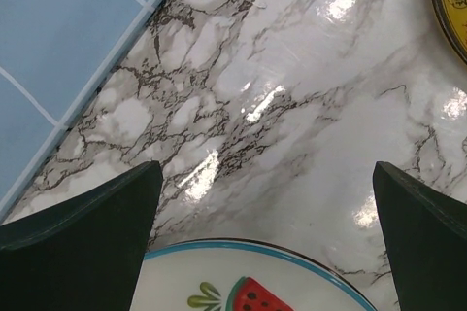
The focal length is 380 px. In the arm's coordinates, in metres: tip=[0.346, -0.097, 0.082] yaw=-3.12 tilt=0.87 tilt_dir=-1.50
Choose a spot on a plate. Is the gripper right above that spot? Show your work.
Plate: pixel (209, 295)
Where the gripper would land: (278, 155)
Gap right in the picture ≈ -0.036 m
Gap up in the picture ≈ -0.073 m
Picture right, in the arm's axes = (cos(yaw), sin(yaw)) = (cos(-3.12), sin(-3.12)) = (-1.000, -0.022)
Picture up, in the arm's axes = (-sin(yaw), cos(yaw)) = (0.022, -1.000)
Move = gap right × picture right + gap up × picture up = -0.036 × (-1.000, -0.022) + (-0.073) × (0.022, -1.000) = (0.034, 0.074) m
Target = tip + move = (0.346, -0.097) + (0.034, 0.074) = (0.380, -0.023) m
Distance to move = √(0.034² + 0.074²) = 0.081 m
Lined up (within 0.02 m)? 0.081 ≥ 0.02, so no
